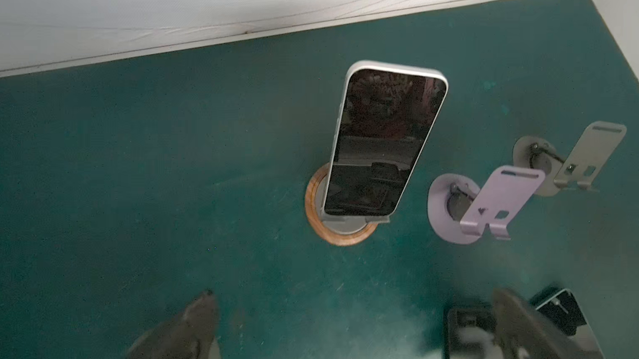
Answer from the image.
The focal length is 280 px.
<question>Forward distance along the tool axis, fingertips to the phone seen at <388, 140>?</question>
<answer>Approximately 127mm.</answer>
